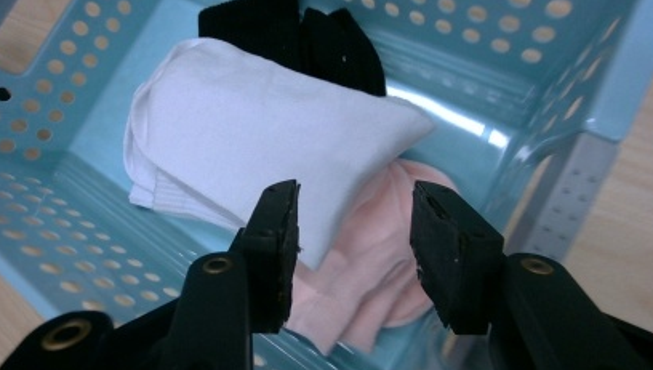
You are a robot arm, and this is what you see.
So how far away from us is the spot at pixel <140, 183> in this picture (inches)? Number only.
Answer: 8.6
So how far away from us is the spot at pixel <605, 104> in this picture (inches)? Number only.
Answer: 3.9
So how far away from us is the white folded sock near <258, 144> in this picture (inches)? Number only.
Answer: 6.8
